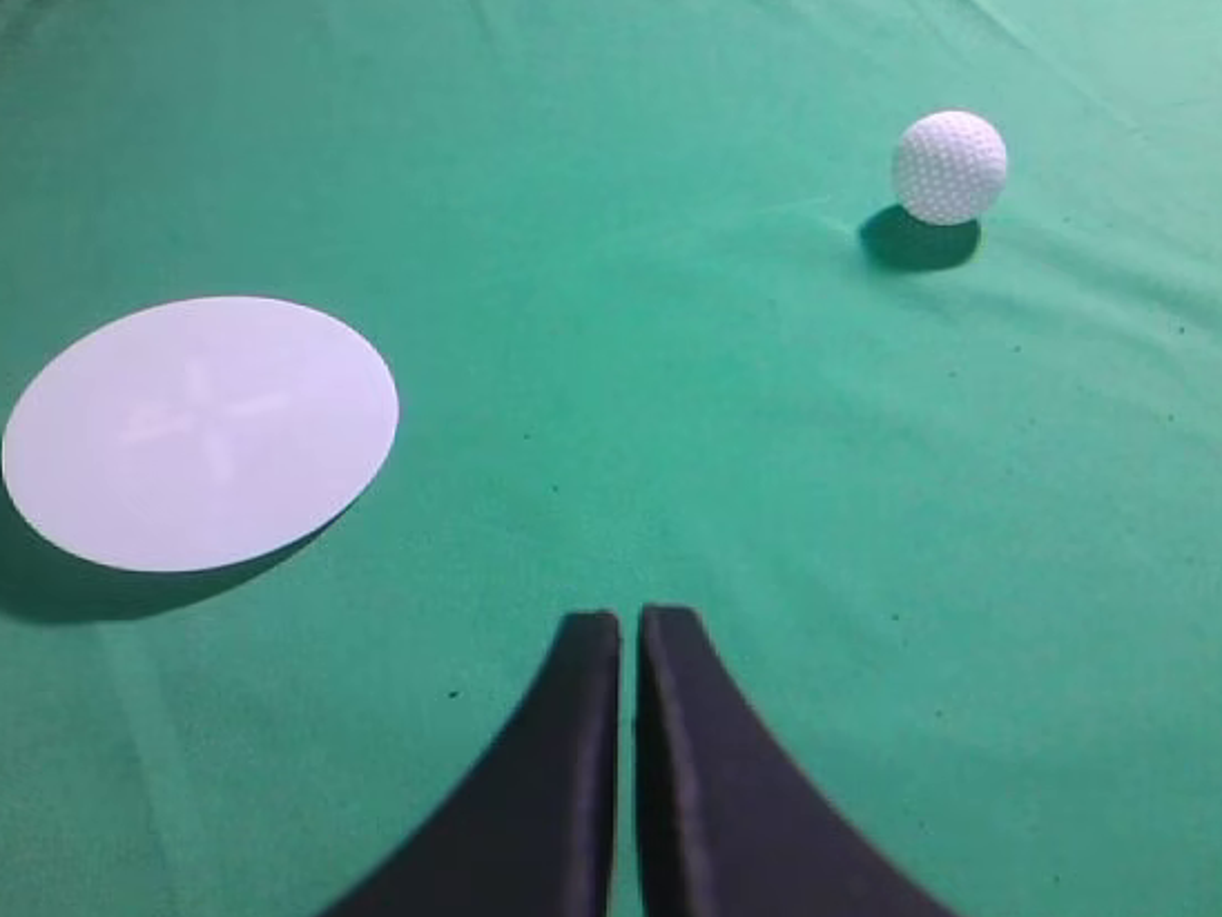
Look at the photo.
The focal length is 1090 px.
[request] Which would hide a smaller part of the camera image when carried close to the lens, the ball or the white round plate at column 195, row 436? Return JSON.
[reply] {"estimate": "the ball"}
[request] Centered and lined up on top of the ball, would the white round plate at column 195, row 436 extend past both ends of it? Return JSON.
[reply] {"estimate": "yes"}
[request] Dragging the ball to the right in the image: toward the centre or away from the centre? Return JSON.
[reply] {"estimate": "away from the centre"}
